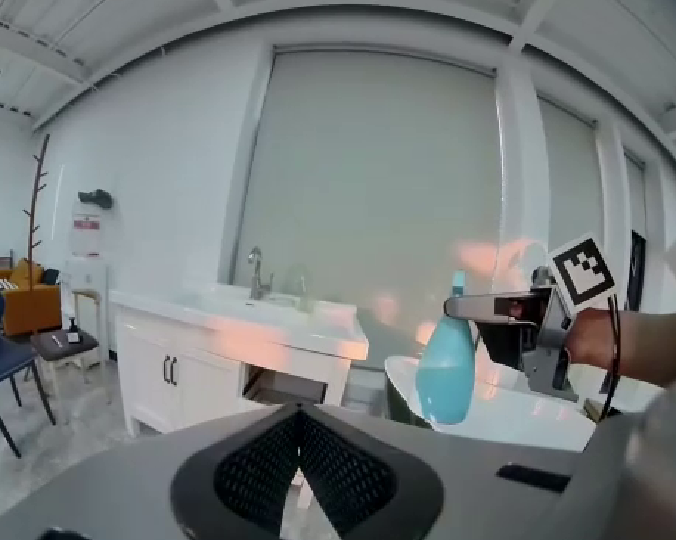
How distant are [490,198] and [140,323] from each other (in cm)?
190.3

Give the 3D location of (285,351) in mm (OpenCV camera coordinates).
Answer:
(-153, 247, 626)

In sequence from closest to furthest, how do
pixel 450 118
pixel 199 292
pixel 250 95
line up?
pixel 199 292 → pixel 250 95 → pixel 450 118

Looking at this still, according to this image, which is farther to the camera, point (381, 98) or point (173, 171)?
point (381, 98)

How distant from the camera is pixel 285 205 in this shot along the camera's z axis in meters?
1.266

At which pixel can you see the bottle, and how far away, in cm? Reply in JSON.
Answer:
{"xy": [446, 372], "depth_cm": 25.2}

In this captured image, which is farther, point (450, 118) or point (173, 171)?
point (450, 118)

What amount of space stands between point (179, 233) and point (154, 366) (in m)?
0.818

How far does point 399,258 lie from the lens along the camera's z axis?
1252 mm

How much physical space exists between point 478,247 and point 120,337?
1890mm

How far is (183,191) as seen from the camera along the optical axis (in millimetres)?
1126

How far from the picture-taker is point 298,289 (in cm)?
125.6

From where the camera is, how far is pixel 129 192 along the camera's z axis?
1.150 metres

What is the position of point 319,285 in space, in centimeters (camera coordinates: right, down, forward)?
(-10.3, 8.7, 125.6)

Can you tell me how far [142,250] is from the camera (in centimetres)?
114.0

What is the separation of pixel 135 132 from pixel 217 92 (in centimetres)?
78.2

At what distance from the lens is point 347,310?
109.6 centimetres

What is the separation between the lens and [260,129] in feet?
4.193
